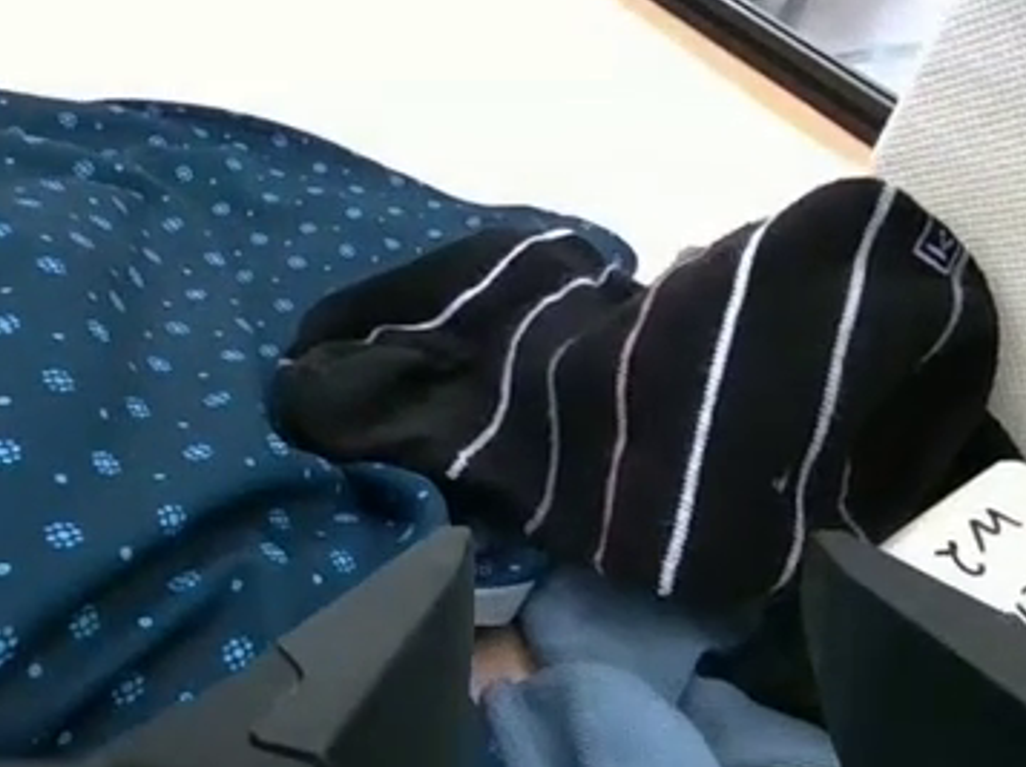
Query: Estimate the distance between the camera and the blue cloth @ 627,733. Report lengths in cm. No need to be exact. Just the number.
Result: 16
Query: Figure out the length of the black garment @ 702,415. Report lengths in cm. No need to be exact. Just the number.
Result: 13
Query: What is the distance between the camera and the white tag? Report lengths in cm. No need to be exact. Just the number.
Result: 18
